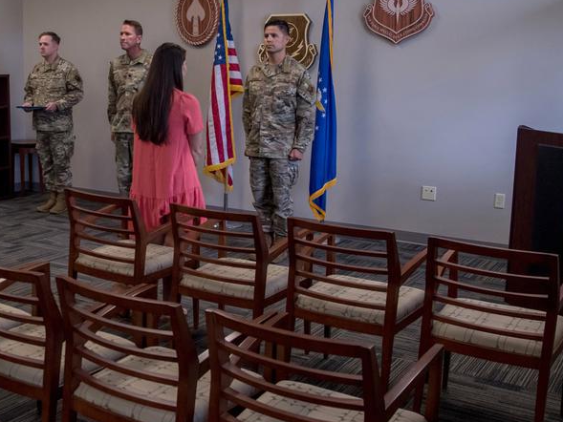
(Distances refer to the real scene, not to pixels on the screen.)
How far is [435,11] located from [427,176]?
1302 mm

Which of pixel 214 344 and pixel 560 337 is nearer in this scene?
pixel 214 344

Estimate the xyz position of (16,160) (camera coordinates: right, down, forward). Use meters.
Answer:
(-2.97, -0.56, 8.02)

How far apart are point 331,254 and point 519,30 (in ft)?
9.91

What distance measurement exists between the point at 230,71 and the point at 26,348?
4016mm

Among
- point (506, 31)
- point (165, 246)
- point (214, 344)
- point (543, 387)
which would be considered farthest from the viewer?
point (506, 31)

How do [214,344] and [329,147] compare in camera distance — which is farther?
[329,147]

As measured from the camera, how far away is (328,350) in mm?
1740

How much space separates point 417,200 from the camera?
6.07 m

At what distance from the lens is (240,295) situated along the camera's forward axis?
3170 millimetres

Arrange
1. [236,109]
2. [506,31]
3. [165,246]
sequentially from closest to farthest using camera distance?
1. [165,246]
2. [506,31]
3. [236,109]

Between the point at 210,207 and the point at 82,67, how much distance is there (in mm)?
2120

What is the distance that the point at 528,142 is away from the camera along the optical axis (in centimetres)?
400

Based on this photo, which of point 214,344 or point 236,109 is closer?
point 214,344

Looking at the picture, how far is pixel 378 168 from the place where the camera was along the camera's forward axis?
6184 millimetres

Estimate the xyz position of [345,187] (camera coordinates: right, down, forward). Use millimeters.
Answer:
(551, -203, 6336)

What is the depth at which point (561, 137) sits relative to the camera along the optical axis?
3.79 metres

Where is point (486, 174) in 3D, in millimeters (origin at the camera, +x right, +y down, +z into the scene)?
(1594, -289, 5788)

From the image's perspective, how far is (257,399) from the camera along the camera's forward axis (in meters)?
2.18

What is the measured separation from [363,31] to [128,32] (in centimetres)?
194

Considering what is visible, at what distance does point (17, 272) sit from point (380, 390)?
3.80 feet

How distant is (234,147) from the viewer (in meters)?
6.36

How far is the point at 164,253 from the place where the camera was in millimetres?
3629
